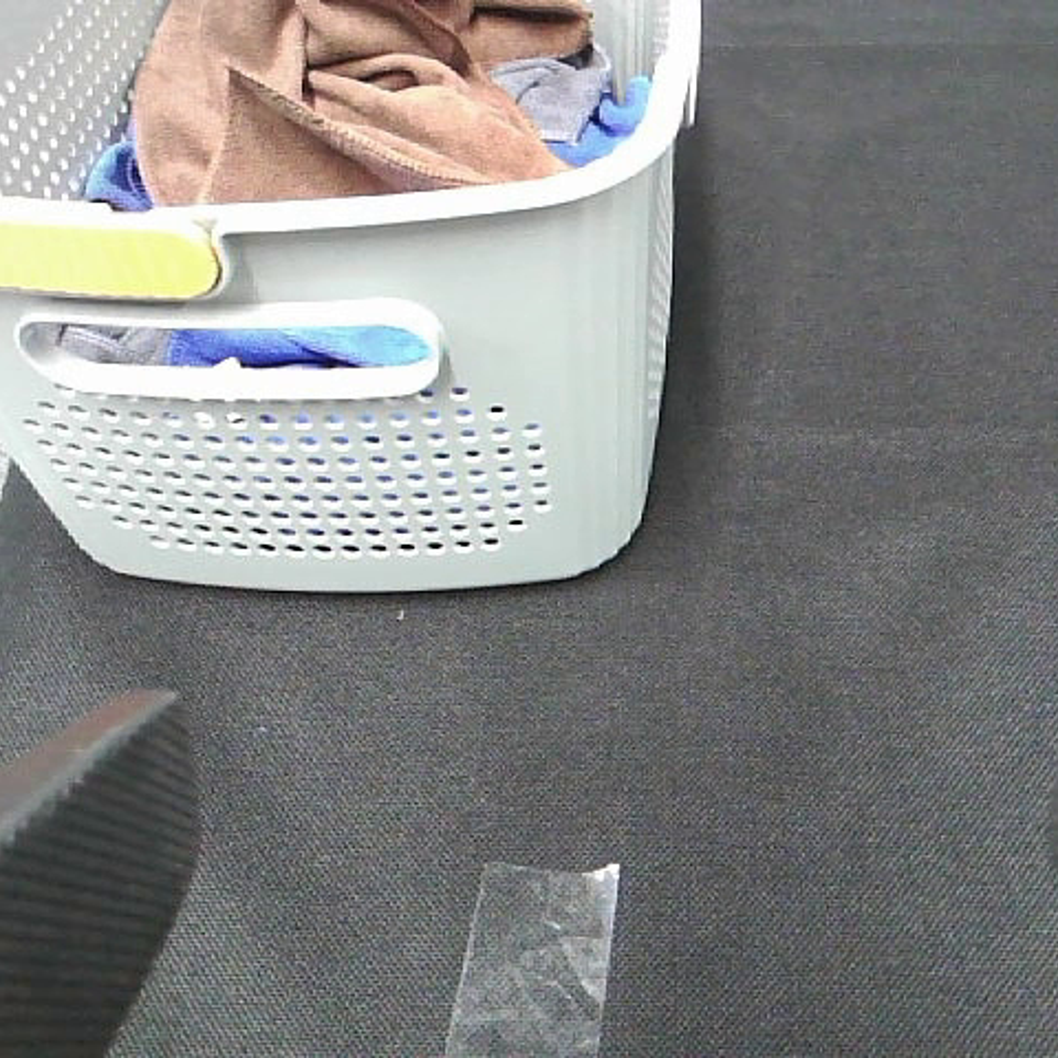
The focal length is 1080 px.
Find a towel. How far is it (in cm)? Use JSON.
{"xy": [342, 100], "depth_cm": 48.2}
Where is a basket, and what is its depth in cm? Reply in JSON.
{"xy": [366, 419], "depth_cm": 33.6}
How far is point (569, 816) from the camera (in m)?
0.364
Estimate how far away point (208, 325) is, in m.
0.296
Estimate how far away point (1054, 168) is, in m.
0.591
